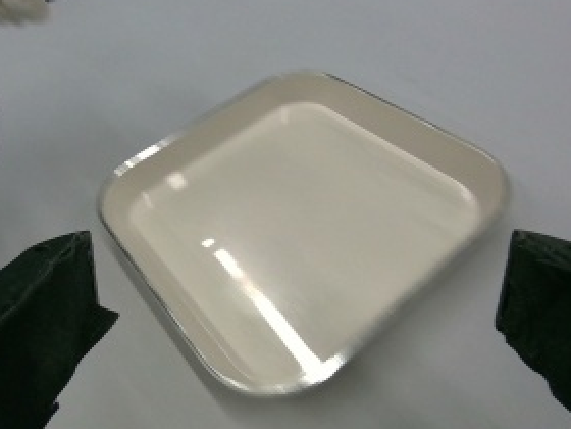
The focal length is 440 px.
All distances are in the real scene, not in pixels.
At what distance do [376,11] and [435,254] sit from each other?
225 millimetres

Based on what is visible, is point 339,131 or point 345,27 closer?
point 339,131

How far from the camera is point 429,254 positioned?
7.51 inches

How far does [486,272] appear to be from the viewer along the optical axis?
185mm

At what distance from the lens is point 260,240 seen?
0.206 m

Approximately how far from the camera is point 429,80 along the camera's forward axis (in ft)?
0.897

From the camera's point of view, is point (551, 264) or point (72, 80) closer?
point (551, 264)

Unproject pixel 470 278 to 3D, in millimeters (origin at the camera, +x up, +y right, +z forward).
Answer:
(-26, 74, 184)

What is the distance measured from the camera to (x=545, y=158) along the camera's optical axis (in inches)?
8.72

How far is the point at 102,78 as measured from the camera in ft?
1.086

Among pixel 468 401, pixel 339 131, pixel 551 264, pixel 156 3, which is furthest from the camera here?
pixel 156 3

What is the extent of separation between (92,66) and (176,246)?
0.216 m

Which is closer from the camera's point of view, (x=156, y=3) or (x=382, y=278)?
(x=382, y=278)

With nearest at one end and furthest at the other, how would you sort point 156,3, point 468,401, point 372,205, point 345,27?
point 468,401
point 372,205
point 345,27
point 156,3

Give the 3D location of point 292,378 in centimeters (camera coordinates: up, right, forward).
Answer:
(-6.0, 0.2, 16.3)

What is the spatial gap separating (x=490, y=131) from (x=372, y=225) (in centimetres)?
8.9

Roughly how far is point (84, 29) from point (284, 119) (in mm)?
251

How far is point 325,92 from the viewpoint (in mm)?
261

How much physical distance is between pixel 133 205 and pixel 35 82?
0.190 m

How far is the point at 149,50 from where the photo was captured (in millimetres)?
350

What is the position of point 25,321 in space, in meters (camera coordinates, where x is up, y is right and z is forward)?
(-0.016, -0.039, 0.064)

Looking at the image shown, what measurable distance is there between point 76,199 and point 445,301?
199 millimetres

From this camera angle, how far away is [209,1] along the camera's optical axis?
39.4 cm
